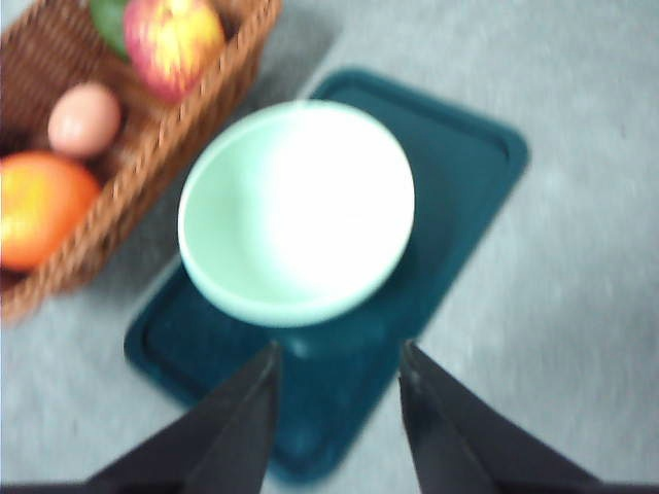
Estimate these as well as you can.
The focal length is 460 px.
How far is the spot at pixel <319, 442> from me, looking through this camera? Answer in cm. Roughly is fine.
26 cm.
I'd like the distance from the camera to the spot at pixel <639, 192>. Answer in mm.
290 mm.
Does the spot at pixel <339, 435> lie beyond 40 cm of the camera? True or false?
False.
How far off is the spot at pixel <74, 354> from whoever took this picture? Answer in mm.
316 mm.
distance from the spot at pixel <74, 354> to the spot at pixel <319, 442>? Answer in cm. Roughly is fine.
18 cm.
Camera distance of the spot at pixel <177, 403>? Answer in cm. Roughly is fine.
29 cm.
